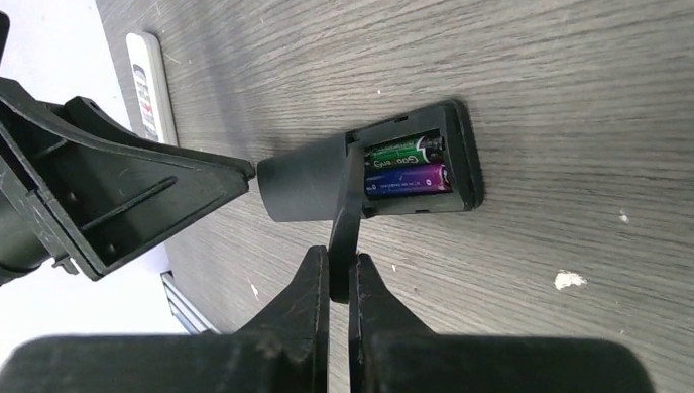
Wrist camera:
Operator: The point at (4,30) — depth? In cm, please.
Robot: Approximately 24.6 centimetres.
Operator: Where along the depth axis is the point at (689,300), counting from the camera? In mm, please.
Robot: Around 106 millimetres.
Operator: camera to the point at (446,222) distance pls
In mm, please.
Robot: I'd say 166 millimetres.
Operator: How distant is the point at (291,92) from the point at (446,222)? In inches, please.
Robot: roughly 4.5 inches
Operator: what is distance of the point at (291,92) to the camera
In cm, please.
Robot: 23.2 centimetres or so.
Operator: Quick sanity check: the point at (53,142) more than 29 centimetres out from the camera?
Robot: No
